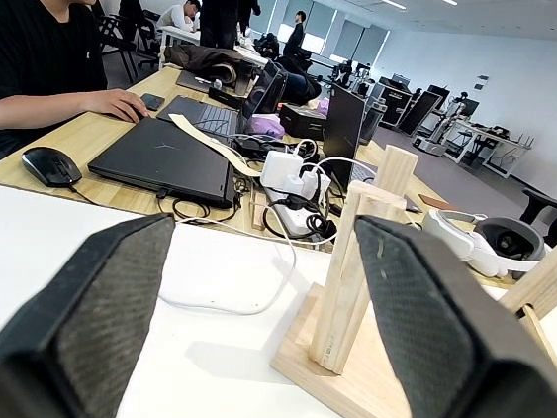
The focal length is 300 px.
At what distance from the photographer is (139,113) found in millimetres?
844

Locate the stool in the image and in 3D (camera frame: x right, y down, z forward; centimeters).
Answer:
(347, 285), at (6.6, 7.3, 28.7)

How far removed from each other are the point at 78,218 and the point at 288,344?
1.149 feet

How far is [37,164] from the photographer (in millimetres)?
479

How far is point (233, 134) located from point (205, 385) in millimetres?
826

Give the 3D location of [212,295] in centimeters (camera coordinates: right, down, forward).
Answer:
(-8.8, 11.5, 39.1)

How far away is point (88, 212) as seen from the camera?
450 mm

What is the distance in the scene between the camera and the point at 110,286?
6.4cm

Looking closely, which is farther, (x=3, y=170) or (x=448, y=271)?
(x=3, y=170)

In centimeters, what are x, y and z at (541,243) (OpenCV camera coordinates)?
(57.6, 7.6, 68.4)

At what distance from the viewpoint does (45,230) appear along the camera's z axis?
394 mm

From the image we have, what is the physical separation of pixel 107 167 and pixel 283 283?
38.6 centimetres

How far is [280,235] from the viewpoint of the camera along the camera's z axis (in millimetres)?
565

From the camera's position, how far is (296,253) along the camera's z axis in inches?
20.72

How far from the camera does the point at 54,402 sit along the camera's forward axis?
5.2 cm

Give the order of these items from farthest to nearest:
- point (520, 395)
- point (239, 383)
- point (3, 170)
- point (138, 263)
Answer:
point (3, 170) → point (239, 383) → point (138, 263) → point (520, 395)

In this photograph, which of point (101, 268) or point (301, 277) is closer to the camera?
point (101, 268)

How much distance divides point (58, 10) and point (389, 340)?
3.596 feet
